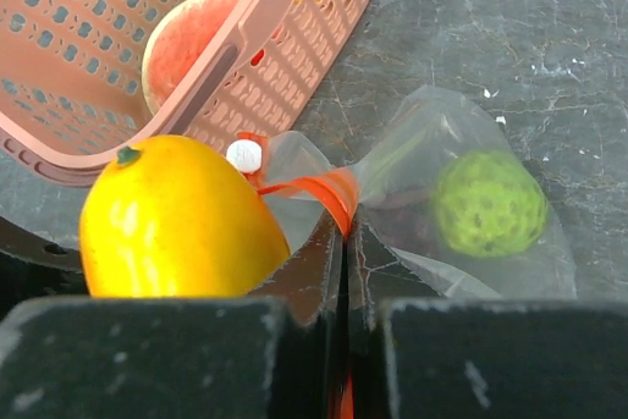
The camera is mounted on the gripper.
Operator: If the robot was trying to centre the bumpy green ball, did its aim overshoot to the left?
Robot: yes
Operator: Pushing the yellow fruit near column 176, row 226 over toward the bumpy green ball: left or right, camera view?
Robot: right
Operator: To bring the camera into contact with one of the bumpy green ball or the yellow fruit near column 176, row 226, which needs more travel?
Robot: the bumpy green ball
